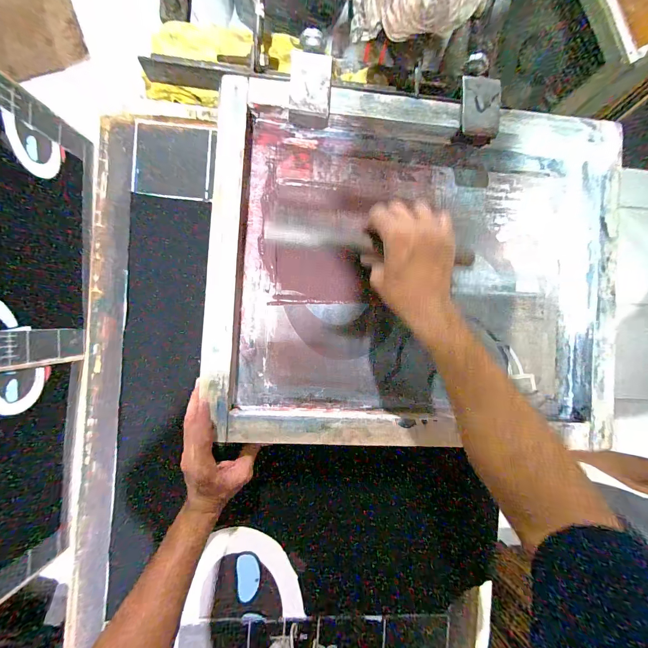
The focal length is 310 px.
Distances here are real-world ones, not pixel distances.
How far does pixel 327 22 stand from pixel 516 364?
0.58 metres

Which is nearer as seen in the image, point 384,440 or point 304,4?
point 384,440

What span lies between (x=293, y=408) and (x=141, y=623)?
0.26 m

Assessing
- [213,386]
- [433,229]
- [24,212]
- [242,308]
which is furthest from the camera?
[24,212]

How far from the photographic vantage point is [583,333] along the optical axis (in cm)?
44.9

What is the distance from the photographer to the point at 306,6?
449mm

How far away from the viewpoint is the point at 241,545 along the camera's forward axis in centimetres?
45.0

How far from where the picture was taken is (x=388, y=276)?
0.33 metres

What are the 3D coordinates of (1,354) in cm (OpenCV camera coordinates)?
(-89.5, 8.5, 85.5)

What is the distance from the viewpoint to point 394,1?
1.315ft

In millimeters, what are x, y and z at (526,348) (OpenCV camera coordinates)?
(306, 37, 465)

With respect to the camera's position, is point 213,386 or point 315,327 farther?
point 315,327

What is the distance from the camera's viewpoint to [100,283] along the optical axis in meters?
0.43

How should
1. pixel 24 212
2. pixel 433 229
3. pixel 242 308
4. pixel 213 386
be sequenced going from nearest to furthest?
1. pixel 433 229
2. pixel 213 386
3. pixel 242 308
4. pixel 24 212

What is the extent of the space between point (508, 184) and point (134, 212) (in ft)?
1.79

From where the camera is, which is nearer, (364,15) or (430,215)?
(430,215)

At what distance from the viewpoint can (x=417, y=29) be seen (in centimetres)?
40.5

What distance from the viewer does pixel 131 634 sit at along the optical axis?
30.0 centimetres

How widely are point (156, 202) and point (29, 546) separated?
132.5cm

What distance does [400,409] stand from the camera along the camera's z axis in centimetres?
42.6

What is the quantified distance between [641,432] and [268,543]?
170.9 centimetres

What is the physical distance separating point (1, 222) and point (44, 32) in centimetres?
81.7

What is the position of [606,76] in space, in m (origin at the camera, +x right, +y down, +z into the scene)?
(0.675, -0.591, 0.736)
